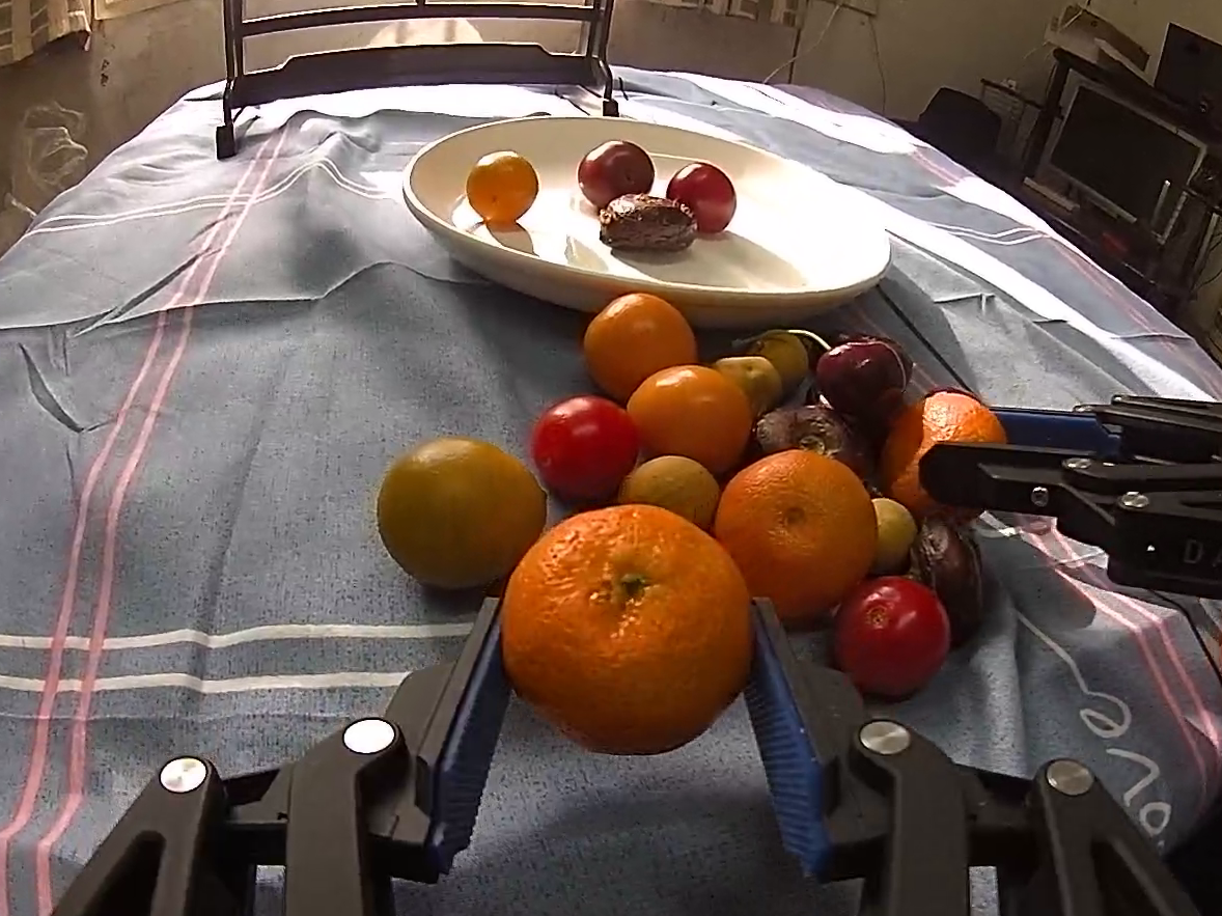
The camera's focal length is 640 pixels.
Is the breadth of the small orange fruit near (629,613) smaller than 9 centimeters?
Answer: yes
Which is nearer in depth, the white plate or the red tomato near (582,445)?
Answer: the red tomato
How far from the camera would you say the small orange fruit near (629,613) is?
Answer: 9.5 centimeters
